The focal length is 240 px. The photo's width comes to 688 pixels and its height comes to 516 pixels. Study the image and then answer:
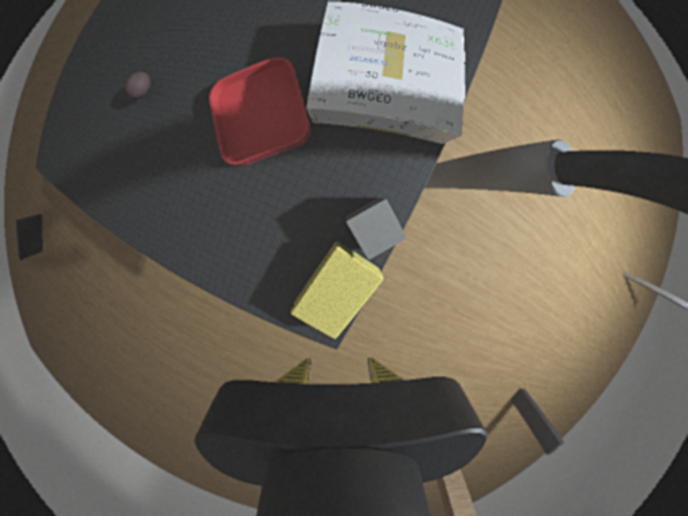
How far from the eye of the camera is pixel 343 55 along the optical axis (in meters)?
0.178

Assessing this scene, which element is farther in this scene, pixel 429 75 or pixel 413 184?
pixel 413 184

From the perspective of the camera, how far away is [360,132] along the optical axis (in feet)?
0.814

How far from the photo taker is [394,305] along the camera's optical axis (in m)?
1.022

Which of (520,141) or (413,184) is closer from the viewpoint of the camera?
(413,184)

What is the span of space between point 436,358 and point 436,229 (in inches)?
26.54

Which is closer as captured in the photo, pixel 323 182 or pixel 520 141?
pixel 323 182

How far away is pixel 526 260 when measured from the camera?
974 mm

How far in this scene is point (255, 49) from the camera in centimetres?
21.1

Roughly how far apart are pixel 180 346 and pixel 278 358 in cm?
61.1

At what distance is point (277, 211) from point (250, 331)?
3.133 ft

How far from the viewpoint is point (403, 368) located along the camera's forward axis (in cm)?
112.8

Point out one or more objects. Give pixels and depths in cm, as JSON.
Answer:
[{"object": "box", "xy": [389, 73], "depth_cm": 18.4}, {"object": "tray", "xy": [260, 112], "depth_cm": 23.5}, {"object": "sponge", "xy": [336, 290], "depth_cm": 26.2}, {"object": "block", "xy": [375, 227], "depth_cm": 23.4}, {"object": "ball", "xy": [137, 86], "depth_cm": 18.3}]

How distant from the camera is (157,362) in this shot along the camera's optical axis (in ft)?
3.742

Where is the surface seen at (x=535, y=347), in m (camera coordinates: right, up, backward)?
(1.252, -0.584, -1.143)

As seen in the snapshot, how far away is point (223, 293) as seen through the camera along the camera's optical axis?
30.1 centimetres

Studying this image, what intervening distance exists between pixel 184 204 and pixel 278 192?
0.136 m

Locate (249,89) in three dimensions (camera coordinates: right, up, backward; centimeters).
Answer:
(-11.5, 20.5, -22.6)
